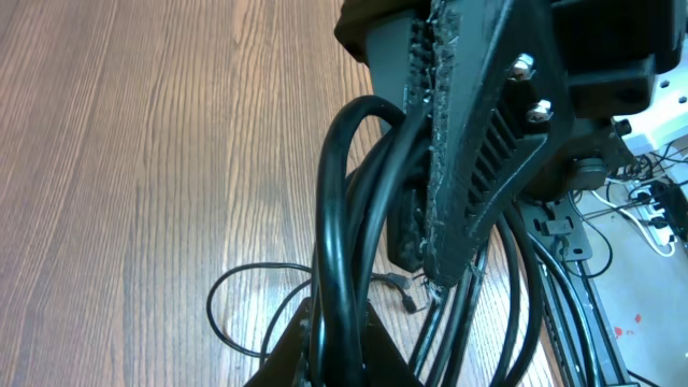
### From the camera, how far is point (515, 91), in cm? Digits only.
10.0

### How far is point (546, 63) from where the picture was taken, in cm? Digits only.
9.7

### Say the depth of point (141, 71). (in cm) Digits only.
53.8

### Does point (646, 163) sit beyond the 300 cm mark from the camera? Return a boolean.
false

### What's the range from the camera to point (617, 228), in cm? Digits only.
132.6

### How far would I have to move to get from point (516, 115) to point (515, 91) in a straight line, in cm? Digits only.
0.9

